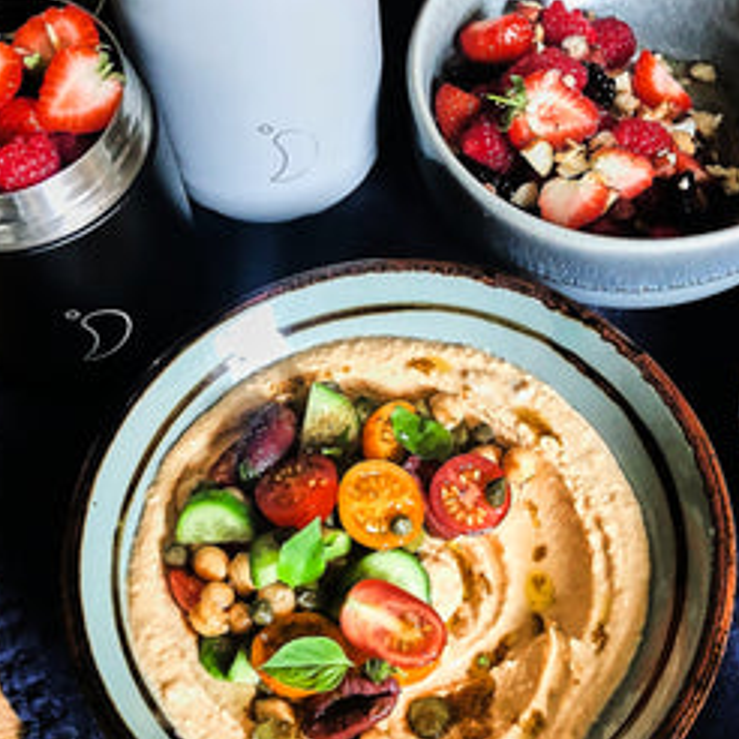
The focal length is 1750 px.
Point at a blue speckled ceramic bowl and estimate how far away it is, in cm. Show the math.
Pixel: (536, 352)
Opposite edges: (79, 647), (722, 491)
Apparent size = sqrt((722 - 79)**2 + (647 - 491)**2) = 662 px
True size ~ 22.8 cm
Depth = focal length * true size / apparent size = 1750 * 22.8 / 662 = 60.3 cm
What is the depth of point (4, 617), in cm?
64.7
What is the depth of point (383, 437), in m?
0.631
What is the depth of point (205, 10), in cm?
59.2
